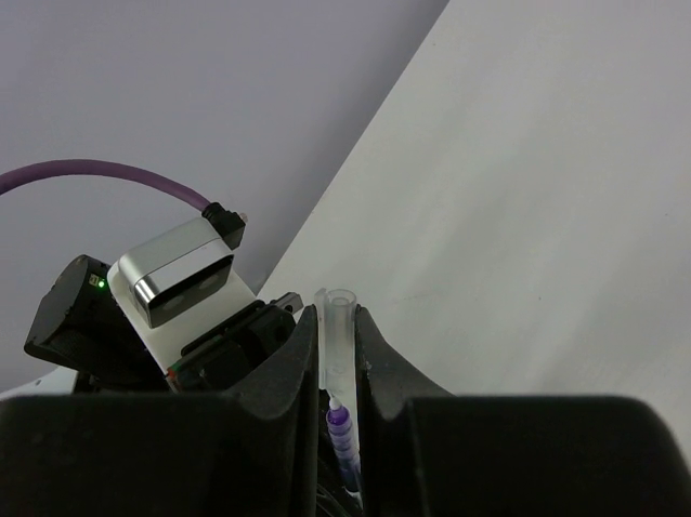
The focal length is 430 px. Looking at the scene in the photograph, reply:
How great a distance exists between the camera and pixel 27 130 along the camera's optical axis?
502mm

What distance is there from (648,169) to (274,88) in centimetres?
49.3

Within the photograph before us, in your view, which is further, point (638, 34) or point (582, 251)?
point (638, 34)

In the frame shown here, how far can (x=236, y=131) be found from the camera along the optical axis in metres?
0.632

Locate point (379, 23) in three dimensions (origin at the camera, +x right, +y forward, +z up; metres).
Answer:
(0.055, 0.683, 0.382)

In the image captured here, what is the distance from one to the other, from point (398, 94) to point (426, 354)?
0.417 metres

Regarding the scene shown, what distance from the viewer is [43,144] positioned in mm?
516

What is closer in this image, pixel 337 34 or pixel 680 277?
pixel 680 277

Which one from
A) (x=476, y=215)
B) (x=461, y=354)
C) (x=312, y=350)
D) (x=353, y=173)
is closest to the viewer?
(x=312, y=350)

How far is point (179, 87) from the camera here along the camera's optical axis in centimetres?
56.9

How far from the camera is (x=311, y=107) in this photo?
679 mm

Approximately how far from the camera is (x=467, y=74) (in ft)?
1.858

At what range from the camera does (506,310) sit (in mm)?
394

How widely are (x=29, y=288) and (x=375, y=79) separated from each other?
0.610 m

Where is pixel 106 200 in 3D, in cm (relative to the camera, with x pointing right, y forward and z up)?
(-32.8, 57.6, 8.0)

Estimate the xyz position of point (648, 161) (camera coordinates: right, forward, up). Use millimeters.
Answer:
(261, 363, 84)

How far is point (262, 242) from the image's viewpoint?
72.7cm

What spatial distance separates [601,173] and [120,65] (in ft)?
1.835

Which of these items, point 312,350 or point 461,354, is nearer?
point 312,350

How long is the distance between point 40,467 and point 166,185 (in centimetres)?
18.9

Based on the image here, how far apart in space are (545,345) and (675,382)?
90 millimetres

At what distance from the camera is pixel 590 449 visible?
32mm

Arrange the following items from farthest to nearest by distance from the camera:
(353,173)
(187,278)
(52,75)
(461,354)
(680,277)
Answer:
(353,173), (52,75), (461,354), (680,277), (187,278)
